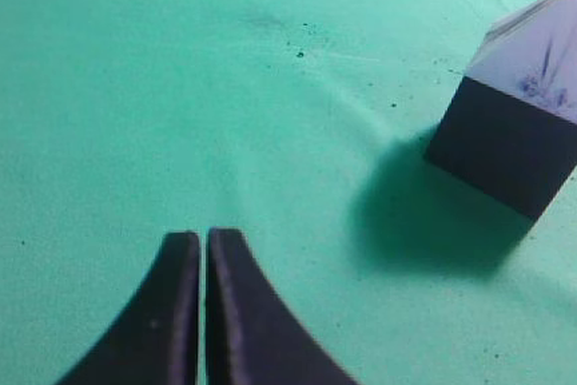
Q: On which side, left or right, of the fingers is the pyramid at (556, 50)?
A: right
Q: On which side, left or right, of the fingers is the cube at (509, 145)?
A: right
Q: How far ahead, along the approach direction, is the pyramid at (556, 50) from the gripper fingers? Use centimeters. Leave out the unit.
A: 20.1
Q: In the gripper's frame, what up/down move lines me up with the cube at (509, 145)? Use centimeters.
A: down by 6.0
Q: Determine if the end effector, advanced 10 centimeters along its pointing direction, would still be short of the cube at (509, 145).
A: yes
